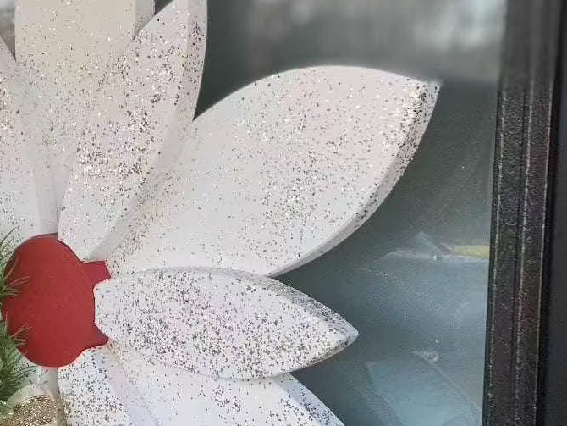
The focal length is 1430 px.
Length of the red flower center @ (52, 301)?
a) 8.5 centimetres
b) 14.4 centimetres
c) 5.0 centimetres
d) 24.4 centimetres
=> a) 8.5 centimetres
